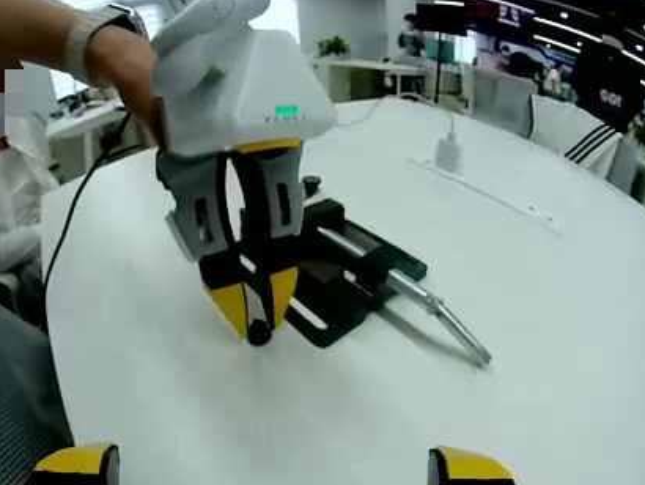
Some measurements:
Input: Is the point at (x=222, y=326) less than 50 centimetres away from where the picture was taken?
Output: yes
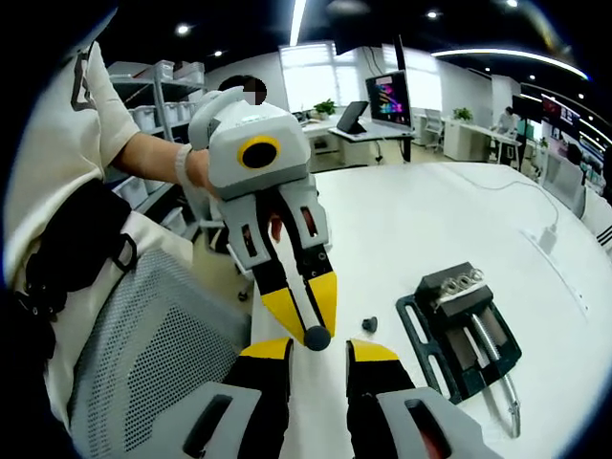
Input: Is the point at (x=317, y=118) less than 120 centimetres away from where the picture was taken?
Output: no
